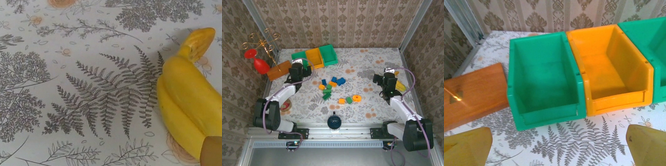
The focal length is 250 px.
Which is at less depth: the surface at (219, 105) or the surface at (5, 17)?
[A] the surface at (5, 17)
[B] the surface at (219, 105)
B

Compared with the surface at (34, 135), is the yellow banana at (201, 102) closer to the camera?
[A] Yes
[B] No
A

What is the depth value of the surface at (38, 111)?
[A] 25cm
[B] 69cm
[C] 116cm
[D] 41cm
A

